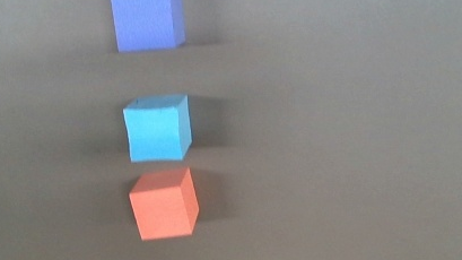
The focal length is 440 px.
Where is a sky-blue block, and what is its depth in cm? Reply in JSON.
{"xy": [157, 120], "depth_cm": 46.5}
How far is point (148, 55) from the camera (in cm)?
50.9
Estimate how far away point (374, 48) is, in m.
0.475
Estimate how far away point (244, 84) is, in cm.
50.6
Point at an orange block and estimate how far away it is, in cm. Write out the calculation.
Position in the image: (165, 205)
Edge pixels: (159, 172), (169, 236)
Size in the image = sqrt((169 - 159)**2 + (236 - 172)**2) = 65 px
Physical size ~ 7.8 cm
Depth = focal length * physical size / size in the image = 440 * 7.8 / 65 = 52.8 cm
